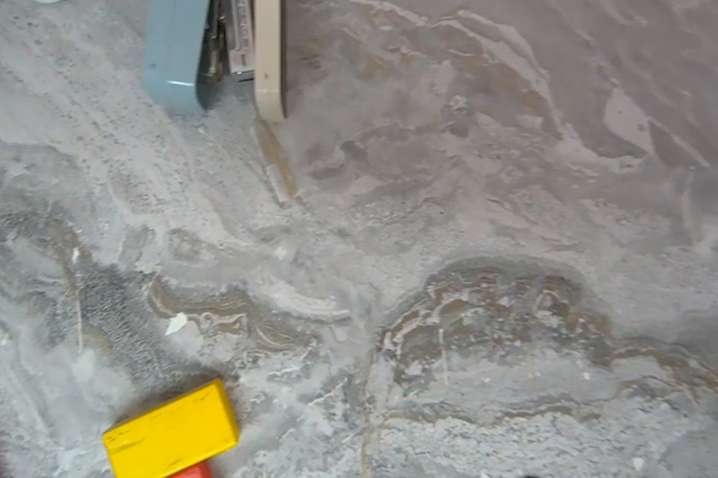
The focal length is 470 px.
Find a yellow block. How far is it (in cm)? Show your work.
Location: (185, 431)
Endpoints: (111, 465), (230, 410)
Size in the image = sqrt((230 - 111)^2 + (465 - 410)^2) = 131 px
Real size ≈ 6.0 cm
Distance = focal length * real size / size in the image = 470 * 6.0 / 131 = 21.5 cm
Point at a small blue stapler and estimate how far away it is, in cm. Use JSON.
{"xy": [212, 28], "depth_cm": 22.2}
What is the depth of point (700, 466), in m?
0.23
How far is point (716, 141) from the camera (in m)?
0.24
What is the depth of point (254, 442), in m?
0.23
